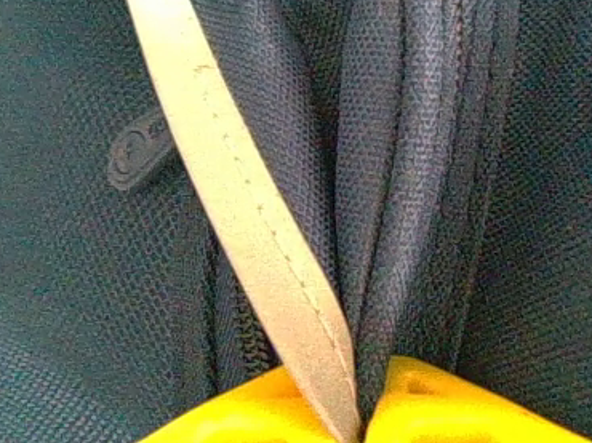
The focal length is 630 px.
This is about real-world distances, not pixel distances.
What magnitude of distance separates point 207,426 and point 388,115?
43mm

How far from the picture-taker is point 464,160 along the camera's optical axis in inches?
3.37

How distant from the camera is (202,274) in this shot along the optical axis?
105mm

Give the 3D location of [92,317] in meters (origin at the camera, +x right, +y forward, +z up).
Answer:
(-0.037, 0.119, -0.017)

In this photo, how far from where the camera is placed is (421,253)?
8.1 cm

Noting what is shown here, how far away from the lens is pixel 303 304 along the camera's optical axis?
78 millimetres

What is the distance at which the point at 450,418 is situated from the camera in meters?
0.07

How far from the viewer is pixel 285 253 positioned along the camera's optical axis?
0.08 metres

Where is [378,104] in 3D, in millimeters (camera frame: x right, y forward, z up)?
(11, 79, 15)

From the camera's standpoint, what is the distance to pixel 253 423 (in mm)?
75

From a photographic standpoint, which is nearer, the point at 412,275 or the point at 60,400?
the point at 412,275

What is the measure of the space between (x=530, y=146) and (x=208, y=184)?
0.04 meters

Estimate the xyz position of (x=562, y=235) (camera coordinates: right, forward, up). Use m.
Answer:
(0.034, 0.078, -0.002)

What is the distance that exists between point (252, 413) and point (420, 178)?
0.04 metres

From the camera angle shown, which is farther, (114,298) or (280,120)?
(114,298)

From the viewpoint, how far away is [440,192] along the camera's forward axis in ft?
0.27

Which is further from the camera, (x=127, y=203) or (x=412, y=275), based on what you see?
(x=127, y=203)

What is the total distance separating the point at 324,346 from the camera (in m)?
0.08

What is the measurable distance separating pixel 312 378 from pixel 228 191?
2.5cm

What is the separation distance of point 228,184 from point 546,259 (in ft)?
0.14
